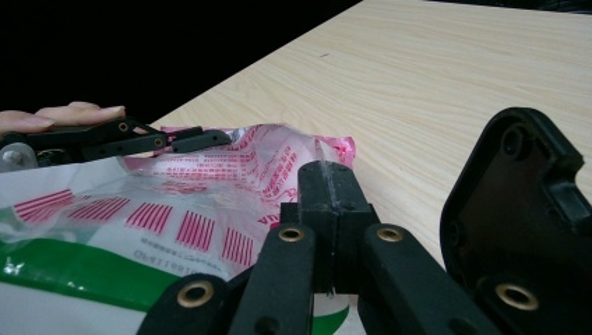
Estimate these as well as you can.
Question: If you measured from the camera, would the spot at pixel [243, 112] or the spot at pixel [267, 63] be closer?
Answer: spot at pixel [243, 112]

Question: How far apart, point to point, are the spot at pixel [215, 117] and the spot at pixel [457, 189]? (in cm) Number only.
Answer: 38.6

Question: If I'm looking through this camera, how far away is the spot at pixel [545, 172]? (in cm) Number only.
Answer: 7.2

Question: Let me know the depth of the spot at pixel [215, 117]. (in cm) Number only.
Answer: 44.8

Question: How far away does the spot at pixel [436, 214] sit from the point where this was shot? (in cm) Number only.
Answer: 24.3

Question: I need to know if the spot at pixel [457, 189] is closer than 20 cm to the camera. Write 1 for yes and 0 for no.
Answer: 1

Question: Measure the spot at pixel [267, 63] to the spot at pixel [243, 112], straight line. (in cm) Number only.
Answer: 14.0

